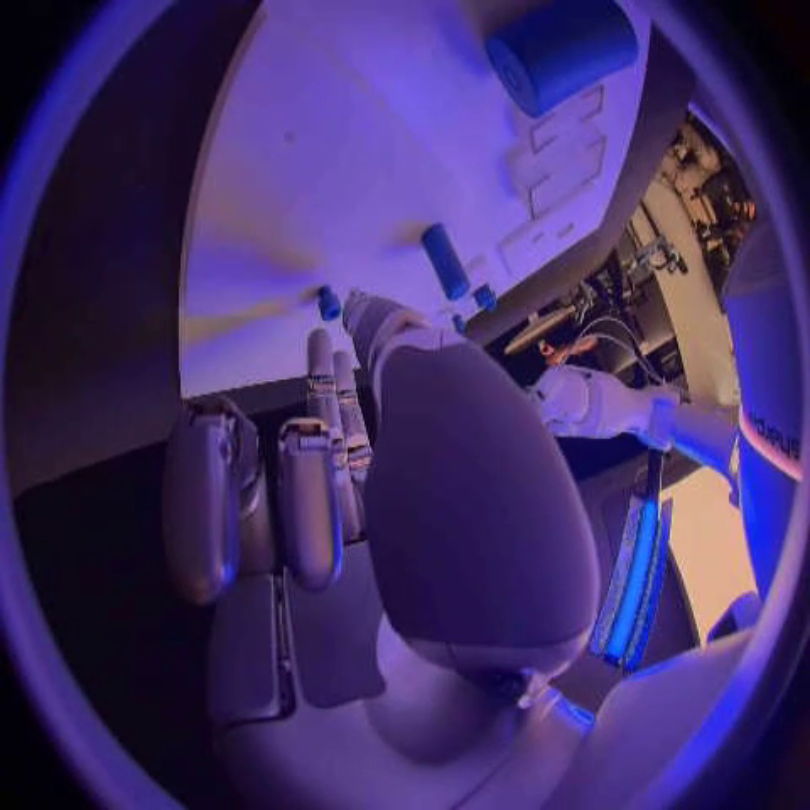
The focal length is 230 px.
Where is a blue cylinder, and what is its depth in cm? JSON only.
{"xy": [451, 274], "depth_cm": 12.0}
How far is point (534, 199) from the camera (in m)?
0.116
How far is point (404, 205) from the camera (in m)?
0.111
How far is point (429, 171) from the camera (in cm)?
9.5
